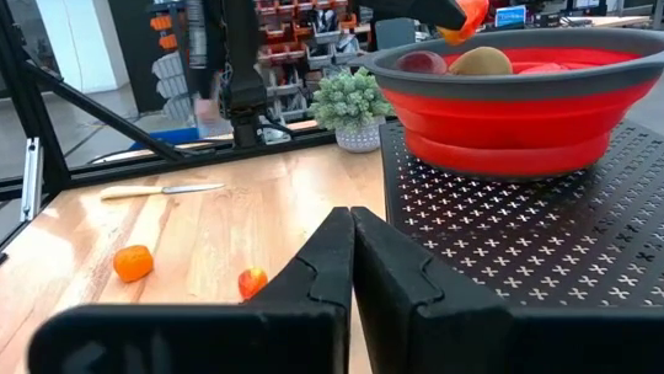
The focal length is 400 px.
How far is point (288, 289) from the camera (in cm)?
6.2
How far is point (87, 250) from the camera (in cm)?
52.5
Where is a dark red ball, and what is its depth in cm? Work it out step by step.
Location: (421, 62)
Edges: (399, 60), (448, 64)
Apparent size = √((448 - 399)² + (64 - 60)²) = 49 px
Physical size ≈ 3.6 cm
Depth = focal length × physical size / apparent size = 400 × 3.6 / 49 = 29.4 cm
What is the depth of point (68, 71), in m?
4.847
